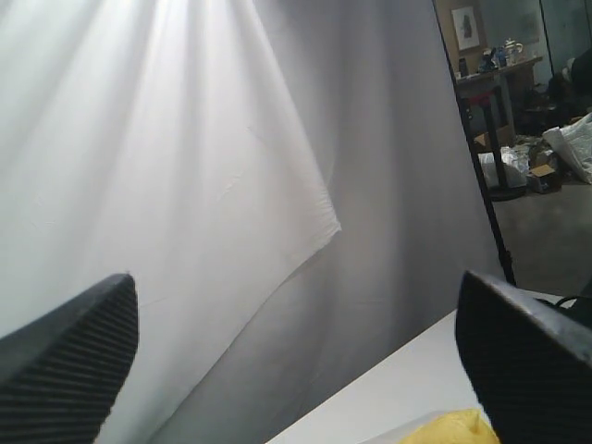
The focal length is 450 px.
**Would you say the point at column 450, row 212 is behind the point at column 461, row 49, depth-wise, from the camera's view?**
no

**Range to the point at column 370, row 309?**
103.5 centimeters

**Can you tell how far the point at column 261, row 66 is from the camera?**
87.5 centimeters

**For the point at column 582, row 244 and the point at column 356, row 298, which is farther from the camera?**
the point at column 582, row 244

**Give me the depth of the point at column 343, row 408.**
72.2 centimeters

